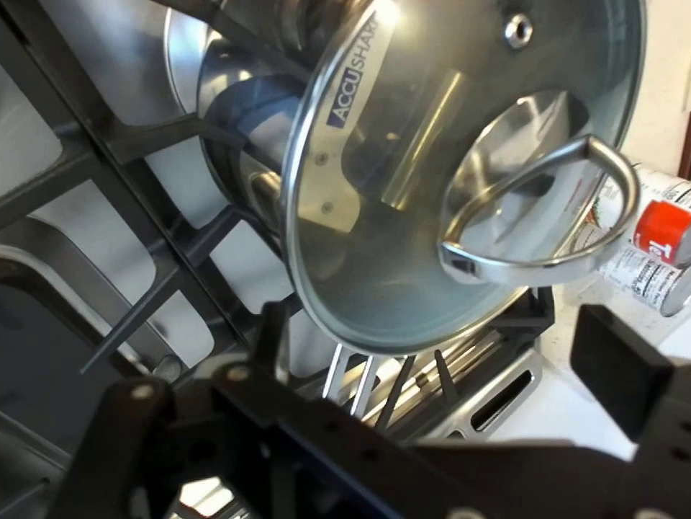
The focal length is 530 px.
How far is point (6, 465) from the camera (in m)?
0.34
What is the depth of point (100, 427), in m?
0.10
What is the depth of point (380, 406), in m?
0.48
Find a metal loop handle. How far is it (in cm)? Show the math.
Position in the image: (545, 272)
Edge pixels: (465, 273), (635, 174)
Apparent span = √((635 - 465)² + (273 - 174)²) = 197 px
Actual span ≈ 6.6 cm
Depth = focal length · actual span / apparent span = 530 · 6.6 / 197 = 17.8 cm
